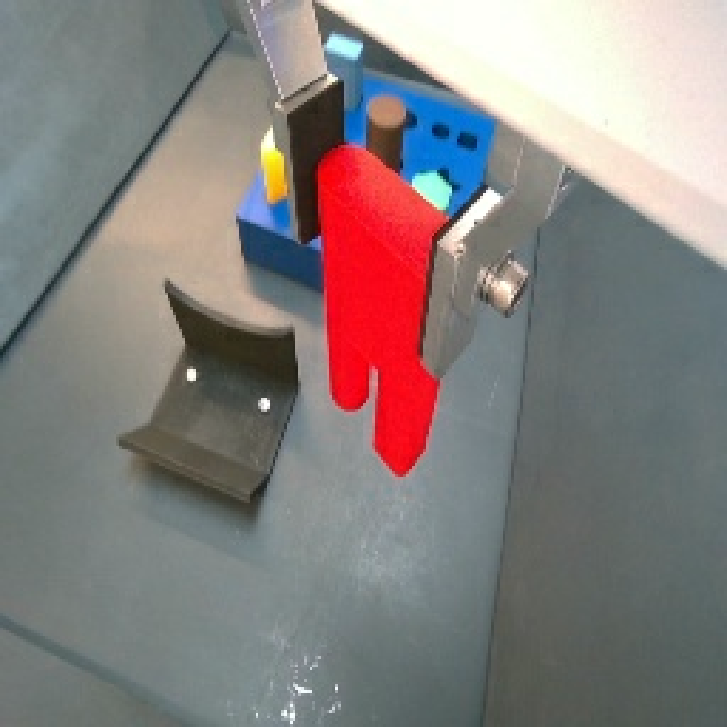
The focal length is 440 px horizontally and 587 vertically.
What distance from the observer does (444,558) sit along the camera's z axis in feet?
1.214

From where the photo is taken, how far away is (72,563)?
35.8 cm

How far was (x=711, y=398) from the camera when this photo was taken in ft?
0.980

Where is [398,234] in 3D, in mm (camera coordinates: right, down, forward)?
(12, -28, 126)

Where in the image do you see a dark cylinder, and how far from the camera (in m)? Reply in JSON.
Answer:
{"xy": [381, 126], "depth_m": 0.441}

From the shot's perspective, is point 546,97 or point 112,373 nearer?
point 546,97

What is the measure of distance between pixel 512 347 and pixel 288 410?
0.234 meters

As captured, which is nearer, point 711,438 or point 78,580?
point 711,438

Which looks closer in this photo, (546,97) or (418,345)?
(546,97)

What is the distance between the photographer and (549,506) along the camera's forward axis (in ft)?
1.154

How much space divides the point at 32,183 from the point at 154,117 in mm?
165

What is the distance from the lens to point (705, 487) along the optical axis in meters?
0.278

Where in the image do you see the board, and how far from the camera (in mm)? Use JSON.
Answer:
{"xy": [433, 149], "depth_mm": 505}

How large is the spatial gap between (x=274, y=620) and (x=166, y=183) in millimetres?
408

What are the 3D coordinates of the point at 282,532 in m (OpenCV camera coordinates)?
(-0.061, 0.107, 0.374)

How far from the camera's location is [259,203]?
0.463 metres

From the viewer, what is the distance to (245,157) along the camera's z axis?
56.5 centimetres

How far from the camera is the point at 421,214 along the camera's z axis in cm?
12.9

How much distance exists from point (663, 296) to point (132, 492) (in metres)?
0.465

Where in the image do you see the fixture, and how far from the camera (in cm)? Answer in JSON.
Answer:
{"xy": [220, 421], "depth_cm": 40.7}
